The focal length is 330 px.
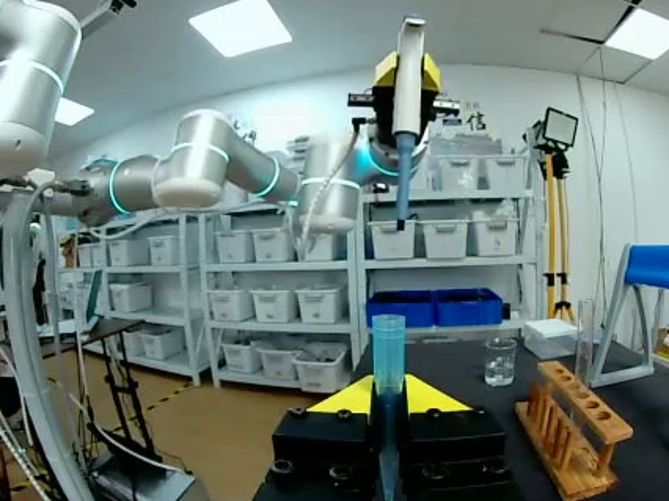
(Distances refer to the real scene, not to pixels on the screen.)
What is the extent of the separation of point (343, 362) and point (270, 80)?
2522mm

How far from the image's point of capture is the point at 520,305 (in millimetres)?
2176

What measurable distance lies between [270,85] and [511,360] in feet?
10.066

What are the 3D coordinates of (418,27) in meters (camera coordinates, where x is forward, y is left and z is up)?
(0.258, -0.070, 0.215)

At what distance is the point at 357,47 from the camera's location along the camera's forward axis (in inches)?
90.76

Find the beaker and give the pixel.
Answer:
(498, 360)

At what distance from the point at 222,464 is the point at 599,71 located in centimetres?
407.7

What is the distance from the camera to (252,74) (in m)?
2.671

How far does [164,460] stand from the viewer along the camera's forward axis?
1.307m

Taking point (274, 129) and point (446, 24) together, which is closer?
point (446, 24)

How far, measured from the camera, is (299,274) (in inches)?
103.32

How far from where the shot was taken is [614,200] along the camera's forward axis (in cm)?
208.7

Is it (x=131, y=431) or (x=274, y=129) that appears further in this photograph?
(x=274, y=129)

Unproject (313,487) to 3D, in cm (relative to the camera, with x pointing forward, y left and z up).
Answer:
(7.1, 0.8, -6.1)

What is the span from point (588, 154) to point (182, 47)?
11.472 ft

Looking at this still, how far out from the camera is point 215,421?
5.945 feet

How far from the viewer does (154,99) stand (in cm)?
287.1

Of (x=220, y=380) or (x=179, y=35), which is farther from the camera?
(x=220, y=380)
